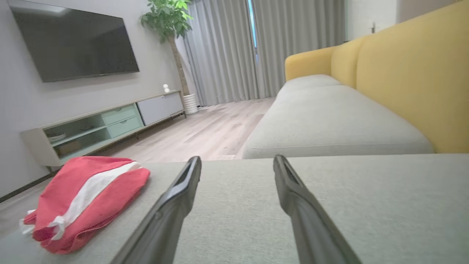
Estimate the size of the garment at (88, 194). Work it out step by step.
Actual size ≈ 23.8 cm
Edge pixels: (43, 247), (120, 158)
Size in the image = √((120 - 43)² + (247 - 158)²) = 118 px
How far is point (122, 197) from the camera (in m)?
0.354
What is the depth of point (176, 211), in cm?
8.1
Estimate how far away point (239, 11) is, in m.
3.156
